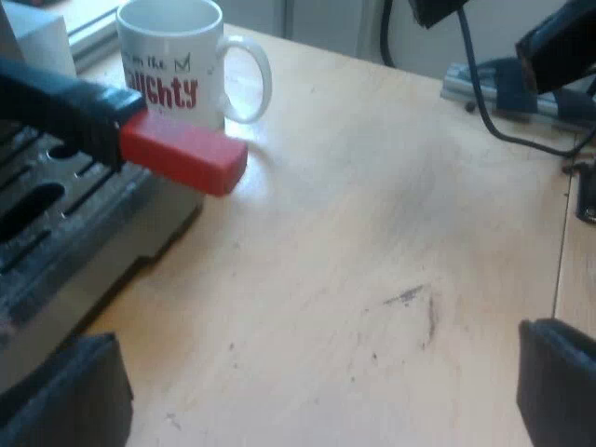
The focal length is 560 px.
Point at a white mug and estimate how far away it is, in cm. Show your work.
Position in the image: (174, 46)
Edge pixels: (123, 64), (268, 64)
Size in pixels = 268 - 123 = 145 px
Actual size ≈ 11.3 cm
Depth = focal length × actual size / size in pixels = 560 × 11.3 / 145 = 43.6 cm
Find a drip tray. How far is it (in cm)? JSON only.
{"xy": [81, 223], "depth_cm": 31.4}
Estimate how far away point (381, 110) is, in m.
0.541
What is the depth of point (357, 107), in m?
0.542
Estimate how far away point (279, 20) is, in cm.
145.0
